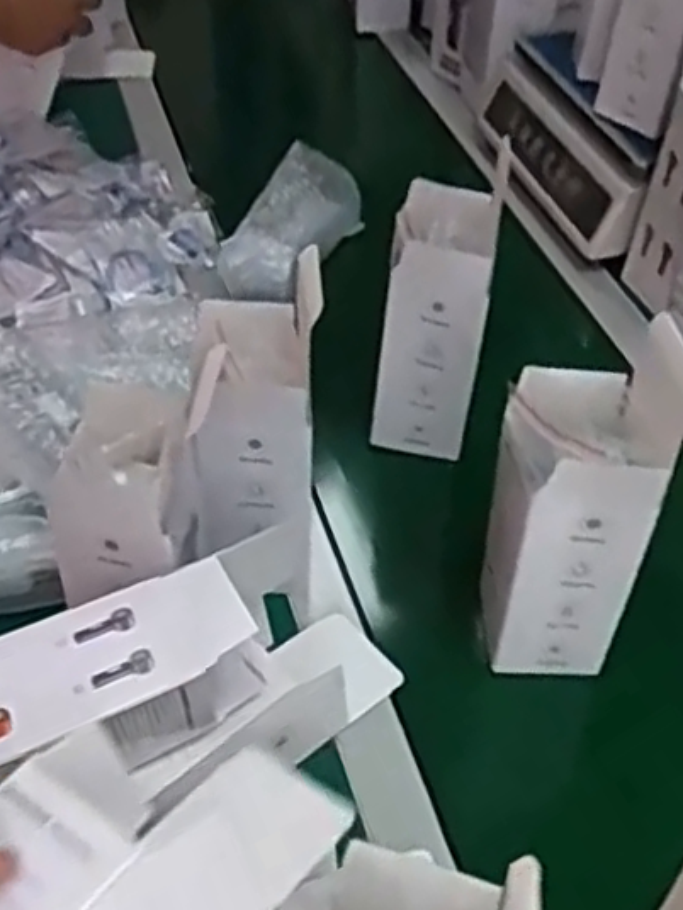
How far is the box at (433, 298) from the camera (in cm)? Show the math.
Edge pixels: (504, 137), (453, 461)
True span ≈ 24.5 cm
Span in the image = √((504 − 453)² + (461 − 137)²) = 328 px
Focal length ≈ 1060 px
Depth = focal length × true span / span in the image = 1060 × 24.5 / 328 = 79.2 cm
